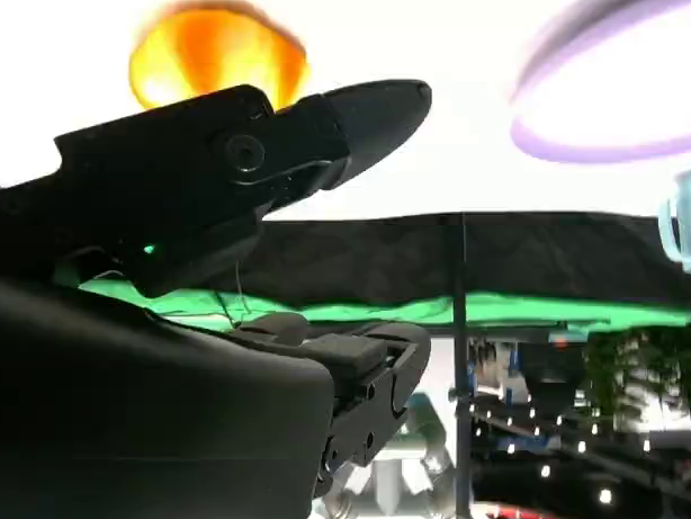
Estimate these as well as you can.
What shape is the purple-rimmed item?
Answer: round or oval
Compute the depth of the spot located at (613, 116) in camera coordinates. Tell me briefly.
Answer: Roughly 318 millimeters from the viewpoint.
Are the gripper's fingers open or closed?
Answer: The gripper's fingers are open, with a wide gap between them.
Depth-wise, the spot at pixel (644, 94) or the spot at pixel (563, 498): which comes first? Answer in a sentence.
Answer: Pretty sure it's the spot at pixel (644, 94).
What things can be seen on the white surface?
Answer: an orange item, a purple-rimmed item and a light blue item
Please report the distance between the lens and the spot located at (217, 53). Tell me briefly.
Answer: Estimated at 226 millimeters.
